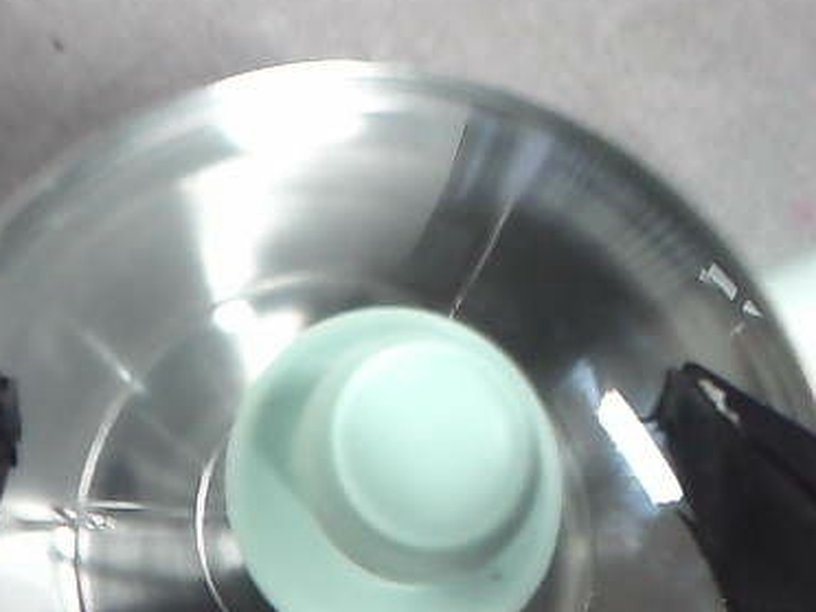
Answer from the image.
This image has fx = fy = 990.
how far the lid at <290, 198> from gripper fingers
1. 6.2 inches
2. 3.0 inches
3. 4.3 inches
2
